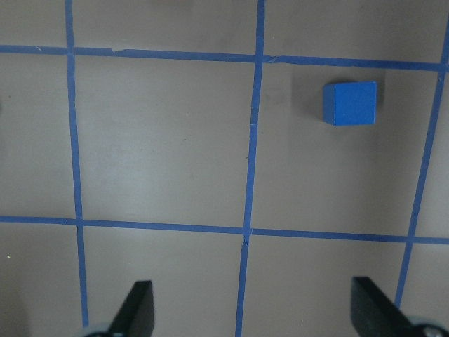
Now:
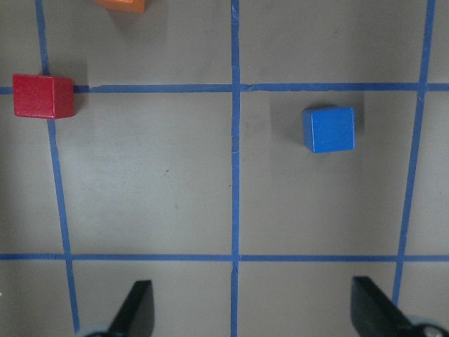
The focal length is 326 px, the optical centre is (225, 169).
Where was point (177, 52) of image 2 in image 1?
[203, 19]
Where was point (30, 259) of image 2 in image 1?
[41, 223]
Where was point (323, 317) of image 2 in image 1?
[329, 296]
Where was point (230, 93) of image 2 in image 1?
[253, 64]
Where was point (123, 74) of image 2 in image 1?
[146, 38]
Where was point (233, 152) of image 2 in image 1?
[252, 124]
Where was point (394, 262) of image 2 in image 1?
[404, 244]
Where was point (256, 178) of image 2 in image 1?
[273, 151]
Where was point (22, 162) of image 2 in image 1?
[39, 123]
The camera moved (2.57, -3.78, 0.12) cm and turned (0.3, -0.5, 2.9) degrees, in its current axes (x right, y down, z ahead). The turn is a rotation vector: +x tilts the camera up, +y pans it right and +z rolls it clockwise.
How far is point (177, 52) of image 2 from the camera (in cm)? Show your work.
Same point in image 1: (203, 19)
Lens distortion: small
Corrected for the turn = (203, 19) rotated by (-0.3, 0.5, -2.9) degrees = (198, 22)
Disparity in y = 22 - 52 = -30 px
Pixels from centre = 22 - 169 = -147 px
Depth = (focal length * move down - pixels from centre * move ahead) / disparity = (326 * (-3.78) - (-147) * 0.12) / (-30) = (-1232.28 - (-17.64)) / (-30) = -1214.64 / (-30) = 40.5 cm
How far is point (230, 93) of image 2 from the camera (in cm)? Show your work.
Same point in image 1: (253, 64)
Lens distortion: small
Corrected for the turn = (253, 64) rotated by (-0.3, 0.5, -2.9) degrees = (251, 64)
Disparity in y = 64 - 93 = -29 px
Pixels from centre = 64 - 169 = -105 px
Depth = (focal length * move down - pixels from centre * move ahead) / disparity = (326 * (-3.78) - (-105) * 0.12) / (-29) = (-1232.28 - (-12.6)) / (-29) = -1219.68 / (-29) = 42.1 cm
